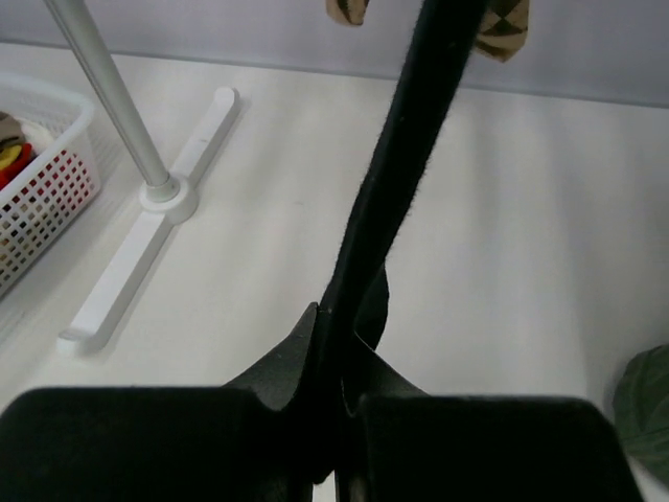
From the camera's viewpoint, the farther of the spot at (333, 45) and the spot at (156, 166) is the spot at (333, 45).
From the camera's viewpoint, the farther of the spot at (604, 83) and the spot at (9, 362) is the spot at (604, 83).
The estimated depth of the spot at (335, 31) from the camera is 565 millimeters.
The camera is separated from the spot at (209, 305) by 390 millimeters.
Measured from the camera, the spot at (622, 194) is 446 millimeters away.
